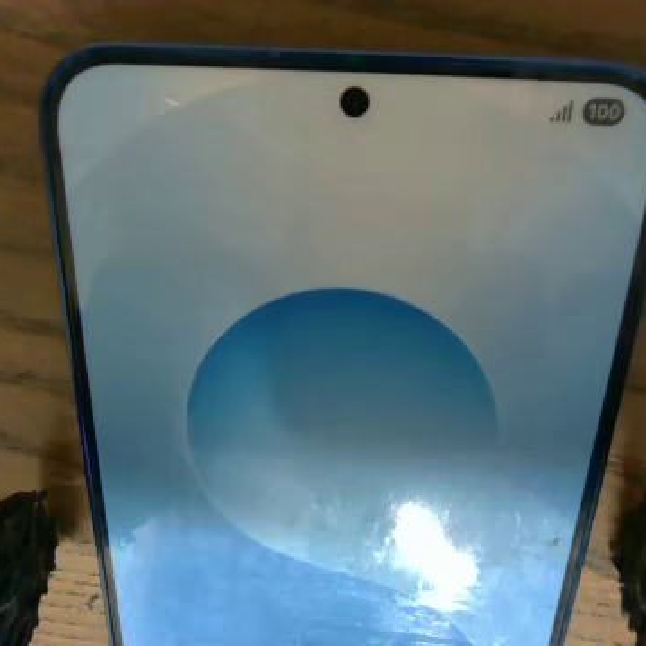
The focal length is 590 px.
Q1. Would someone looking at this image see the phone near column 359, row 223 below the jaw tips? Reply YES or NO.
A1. NO

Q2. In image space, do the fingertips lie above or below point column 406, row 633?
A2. above

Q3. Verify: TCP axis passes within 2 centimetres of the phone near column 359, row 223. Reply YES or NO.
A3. NO

